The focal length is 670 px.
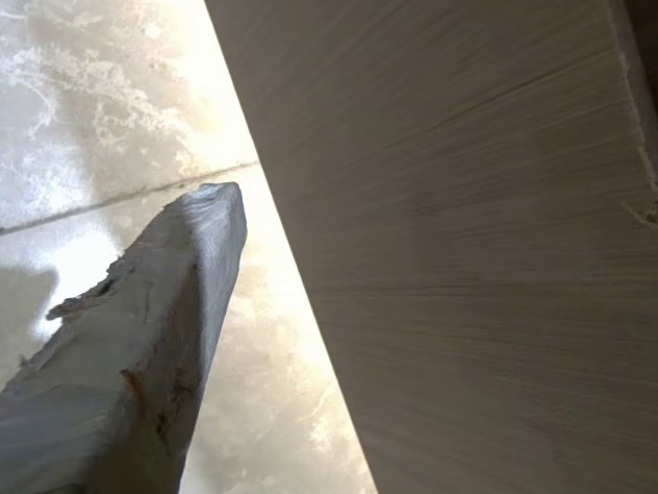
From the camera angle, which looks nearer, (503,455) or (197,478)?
(503,455)

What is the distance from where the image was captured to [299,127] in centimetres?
29.3

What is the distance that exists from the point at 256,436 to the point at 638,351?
0.470 metres

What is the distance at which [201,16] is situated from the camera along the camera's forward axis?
0.585m

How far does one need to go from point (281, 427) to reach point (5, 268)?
243 mm

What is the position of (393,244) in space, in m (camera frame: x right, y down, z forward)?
(0.025, -0.001, 0.251)

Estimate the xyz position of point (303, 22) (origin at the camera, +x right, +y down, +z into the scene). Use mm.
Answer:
(-8, -83, 253)

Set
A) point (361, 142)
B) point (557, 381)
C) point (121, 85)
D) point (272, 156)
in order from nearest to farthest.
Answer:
point (557, 381), point (361, 142), point (272, 156), point (121, 85)

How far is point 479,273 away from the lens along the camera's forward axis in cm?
20.3

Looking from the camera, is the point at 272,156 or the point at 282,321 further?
the point at 282,321

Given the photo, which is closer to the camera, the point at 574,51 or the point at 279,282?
the point at 574,51

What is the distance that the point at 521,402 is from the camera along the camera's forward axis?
0.207 meters

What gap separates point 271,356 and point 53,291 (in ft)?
0.566

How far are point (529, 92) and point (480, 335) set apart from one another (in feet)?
0.301

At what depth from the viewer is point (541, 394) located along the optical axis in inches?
7.64

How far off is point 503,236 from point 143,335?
119 mm

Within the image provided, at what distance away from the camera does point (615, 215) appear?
142 millimetres

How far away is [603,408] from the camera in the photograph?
0.557 ft

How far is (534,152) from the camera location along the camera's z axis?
0.158m

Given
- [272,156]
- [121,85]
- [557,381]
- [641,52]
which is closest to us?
[641,52]

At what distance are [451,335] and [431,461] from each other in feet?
0.275

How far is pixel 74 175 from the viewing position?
21.51 inches

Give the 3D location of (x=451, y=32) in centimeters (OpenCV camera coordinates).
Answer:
(3.2, -5.5, 17.0)
